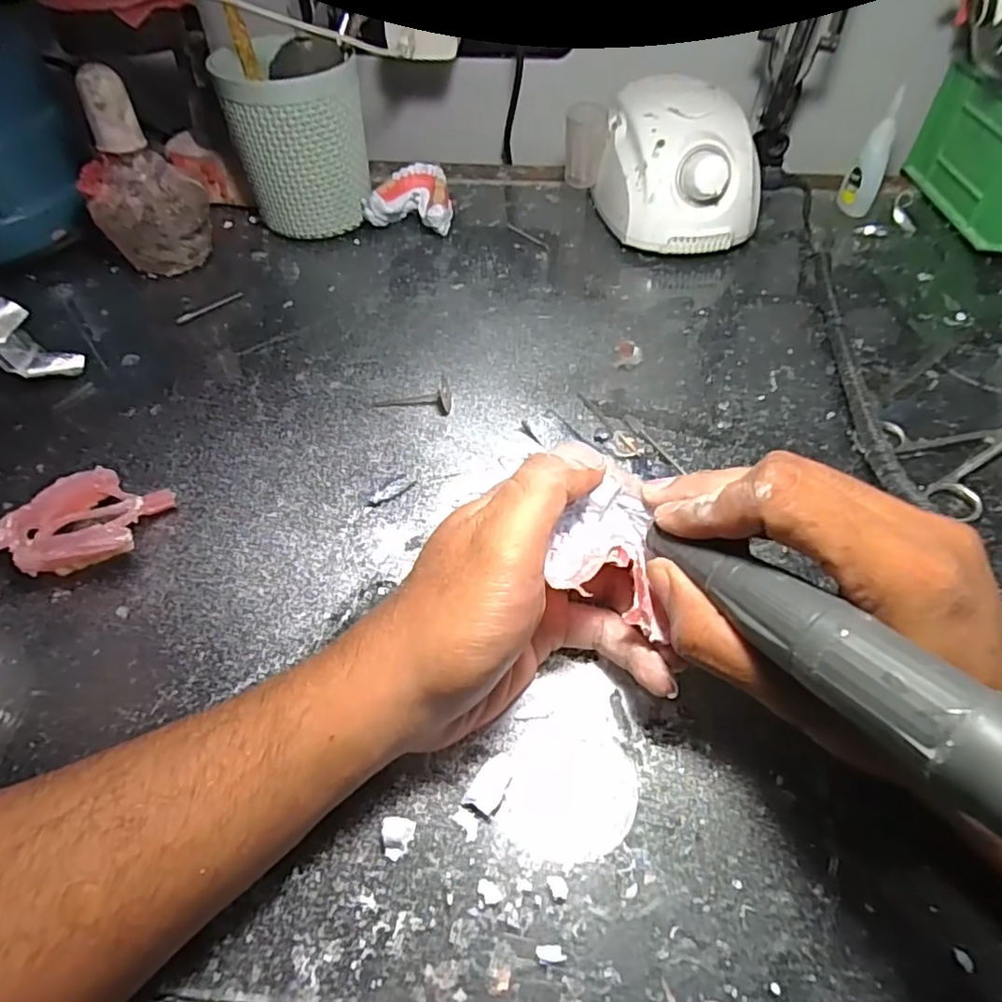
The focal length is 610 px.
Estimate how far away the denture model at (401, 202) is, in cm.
48.2
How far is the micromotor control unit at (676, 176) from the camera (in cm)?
46.3
